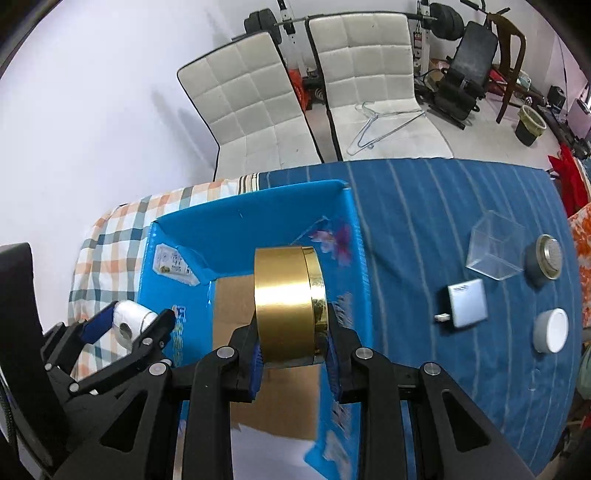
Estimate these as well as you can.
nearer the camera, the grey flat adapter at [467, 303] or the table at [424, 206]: The grey flat adapter
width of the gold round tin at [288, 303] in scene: 0.031 metres
